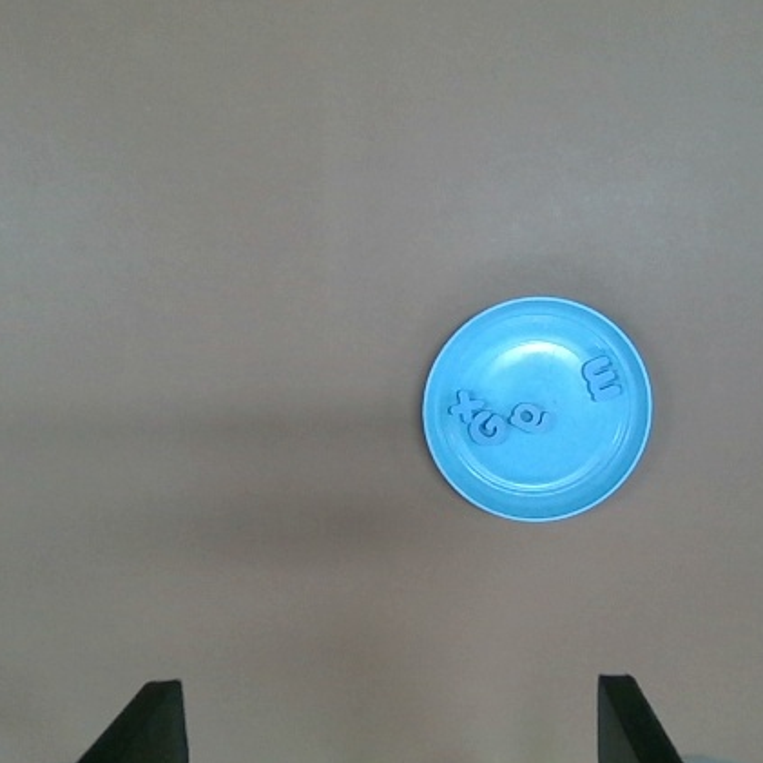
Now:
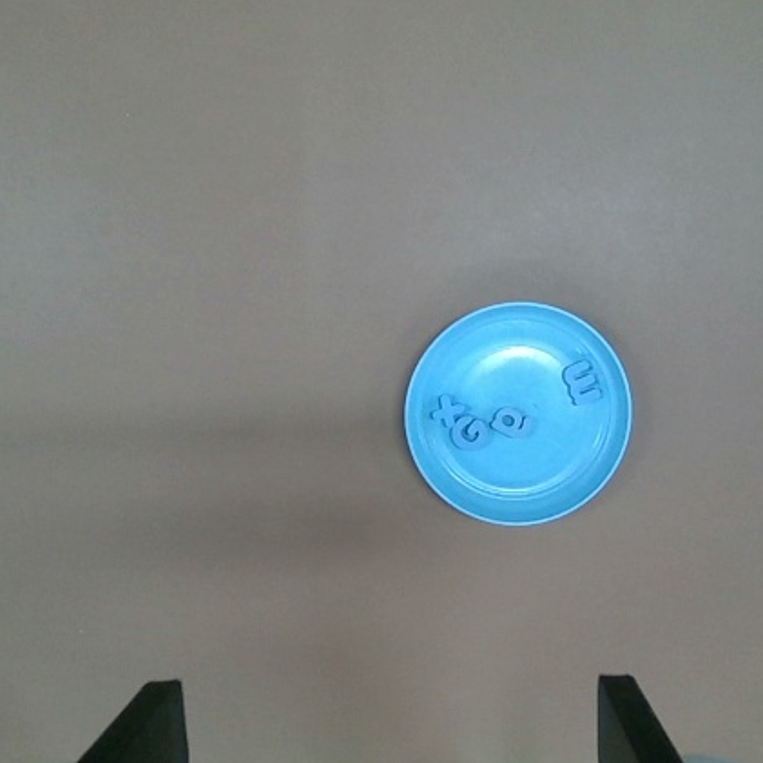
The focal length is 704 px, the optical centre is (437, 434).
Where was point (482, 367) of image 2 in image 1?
[501, 361]
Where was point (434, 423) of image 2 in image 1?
[452, 418]
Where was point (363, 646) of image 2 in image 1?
[379, 641]
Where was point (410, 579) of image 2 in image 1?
[427, 574]
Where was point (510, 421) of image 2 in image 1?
[528, 416]
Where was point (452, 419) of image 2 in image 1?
[470, 414]
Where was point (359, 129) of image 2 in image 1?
[379, 123]
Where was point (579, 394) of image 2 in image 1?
[598, 390]
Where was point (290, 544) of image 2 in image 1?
[308, 539]
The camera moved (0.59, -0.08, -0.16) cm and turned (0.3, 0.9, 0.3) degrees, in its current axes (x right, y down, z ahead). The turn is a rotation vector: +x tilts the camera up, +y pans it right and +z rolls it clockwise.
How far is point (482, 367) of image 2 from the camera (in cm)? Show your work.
Match in image 1: (501, 361)
Lens distortion: small
With the camera's turn undone = (501, 361) rotated by (-0.3, -0.9, -0.3) degrees = (489, 365)
Parallax in x = 489 - 482 = 7 px, too small to triangulate
Depth by eye: about 62.4 cm
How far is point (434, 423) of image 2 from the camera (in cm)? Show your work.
Match in image 1: (452, 418)
Lens distortion: small
With the camera's turn undone = (452, 418) rotated by (-0.3, -0.9, -0.3) degrees = (441, 422)
Parallax in x = 441 - 434 = 7 px, too small to triangulate
Depth by eye: about 62.7 cm
